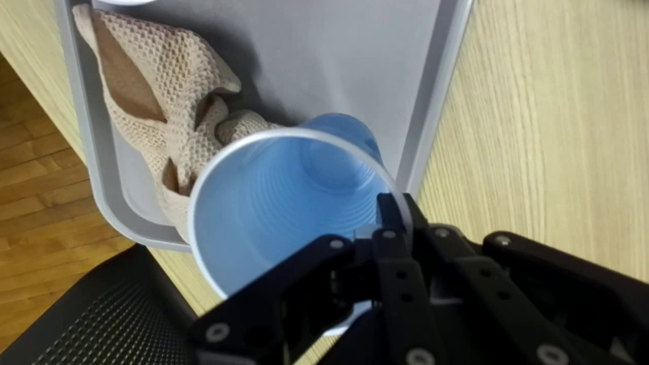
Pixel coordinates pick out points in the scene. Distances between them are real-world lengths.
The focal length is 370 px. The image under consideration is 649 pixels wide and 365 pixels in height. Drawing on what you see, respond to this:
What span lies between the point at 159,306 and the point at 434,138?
69.3 cm

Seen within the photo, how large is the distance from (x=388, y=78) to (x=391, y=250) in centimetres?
21.8

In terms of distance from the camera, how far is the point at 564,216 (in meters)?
0.355

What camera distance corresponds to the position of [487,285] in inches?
3.59

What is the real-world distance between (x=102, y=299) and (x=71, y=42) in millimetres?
435

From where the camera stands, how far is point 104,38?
10.34 inches

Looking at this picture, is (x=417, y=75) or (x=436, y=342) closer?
(x=436, y=342)

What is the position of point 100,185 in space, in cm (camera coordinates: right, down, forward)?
(-21.6, 0.7, 35.2)

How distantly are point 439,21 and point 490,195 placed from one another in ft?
0.551

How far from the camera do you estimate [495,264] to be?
10.0 centimetres

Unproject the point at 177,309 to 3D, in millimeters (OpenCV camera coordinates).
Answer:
(-327, 286, 806)

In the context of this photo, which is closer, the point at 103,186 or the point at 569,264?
the point at 569,264

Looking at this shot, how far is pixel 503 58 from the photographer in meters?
0.291

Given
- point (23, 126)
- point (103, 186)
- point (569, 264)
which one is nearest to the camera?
point (569, 264)

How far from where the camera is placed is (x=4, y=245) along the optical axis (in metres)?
1.426

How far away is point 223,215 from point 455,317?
0.391 feet

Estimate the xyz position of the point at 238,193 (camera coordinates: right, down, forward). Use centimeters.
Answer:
(-4.6, 0.8, 18.9)

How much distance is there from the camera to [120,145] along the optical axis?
0.348 m

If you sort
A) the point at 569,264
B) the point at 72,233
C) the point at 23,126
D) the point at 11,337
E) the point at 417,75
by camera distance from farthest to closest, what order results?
the point at 11,337 > the point at 72,233 > the point at 23,126 > the point at 417,75 > the point at 569,264

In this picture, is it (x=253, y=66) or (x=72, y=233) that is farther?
(x=72, y=233)

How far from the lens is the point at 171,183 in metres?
0.284

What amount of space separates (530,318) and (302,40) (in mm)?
262

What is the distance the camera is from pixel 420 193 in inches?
13.92
